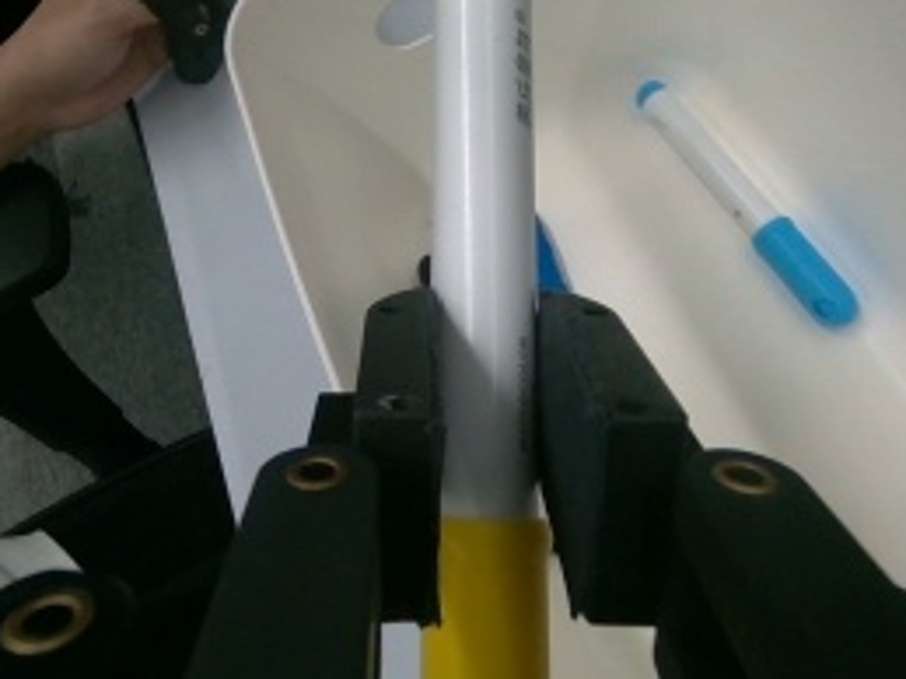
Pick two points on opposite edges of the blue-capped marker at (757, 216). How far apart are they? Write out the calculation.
Physical size ≈ 13.1 cm
Edge pixels: (646, 86), (846, 320)
Apparent size = √((846 - 646)² + (320 - 86)²) = 308 px
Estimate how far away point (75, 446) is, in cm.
59.2
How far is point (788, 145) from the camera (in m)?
0.305
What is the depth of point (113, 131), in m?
1.443
